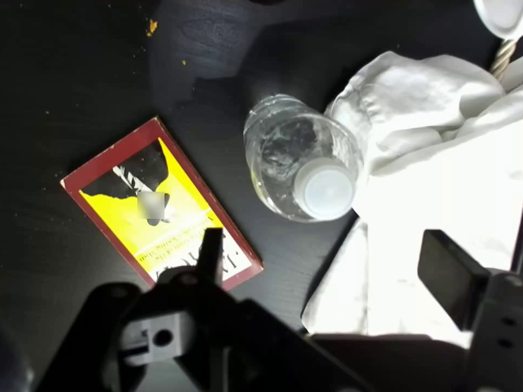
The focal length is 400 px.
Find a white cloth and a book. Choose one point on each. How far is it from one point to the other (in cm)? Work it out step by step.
White cloth: at (444, 131), depth ≈ 33.3 cm
Book: at (139, 189), depth ≈ 36.1 cm
Offset across the image ≈ 26.6 cm
Depth offset = 36.1 - 33.3 = 2.8 cm
Distance = sqrt(offset across the image^2 + depth offset^2) = sqrt(26.6^2 + 2.8^2) = 26.7 cm
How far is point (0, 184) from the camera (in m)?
0.37
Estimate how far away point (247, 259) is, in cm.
39.2
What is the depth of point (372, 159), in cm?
32.8
